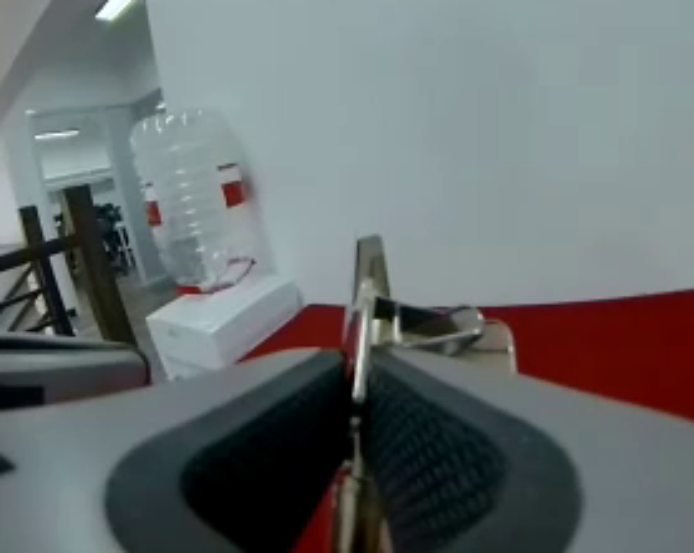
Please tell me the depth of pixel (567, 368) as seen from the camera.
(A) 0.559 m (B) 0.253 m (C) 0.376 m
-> A
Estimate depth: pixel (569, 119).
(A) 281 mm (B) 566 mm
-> B
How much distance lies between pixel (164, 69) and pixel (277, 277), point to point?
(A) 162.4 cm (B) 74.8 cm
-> B
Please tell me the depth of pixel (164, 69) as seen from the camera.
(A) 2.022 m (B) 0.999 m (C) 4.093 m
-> B
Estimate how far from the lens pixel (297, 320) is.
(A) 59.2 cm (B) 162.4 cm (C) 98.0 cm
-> C
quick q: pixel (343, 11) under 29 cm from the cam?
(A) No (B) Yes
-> A
